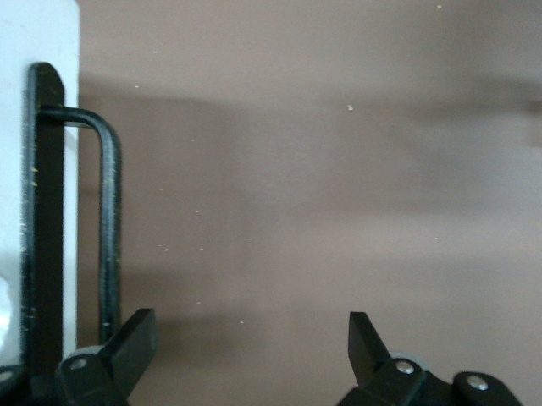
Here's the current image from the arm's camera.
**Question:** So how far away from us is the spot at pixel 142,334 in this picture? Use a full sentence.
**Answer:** From the viewpoint of this photo, the spot at pixel 142,334 is 0.135 m away.

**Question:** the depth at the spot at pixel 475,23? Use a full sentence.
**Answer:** Along the camera's viewing axis, the spot at pixel 475,23 is 0.353 m out.

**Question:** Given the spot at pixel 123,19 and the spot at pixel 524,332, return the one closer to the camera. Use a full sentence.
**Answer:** The nearer to the camera, of the spot at pixel 123,19 and the spot at pixel 524,332, is the spot at pixel 123,19.

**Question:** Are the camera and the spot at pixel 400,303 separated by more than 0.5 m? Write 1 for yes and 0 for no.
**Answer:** 0

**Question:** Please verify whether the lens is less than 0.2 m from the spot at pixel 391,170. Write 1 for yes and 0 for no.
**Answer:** 0

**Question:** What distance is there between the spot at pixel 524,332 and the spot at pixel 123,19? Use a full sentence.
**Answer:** The actual distance between the spot at pixel 524,332 and the spot at pixel 123,19 is close to 0.522 m.

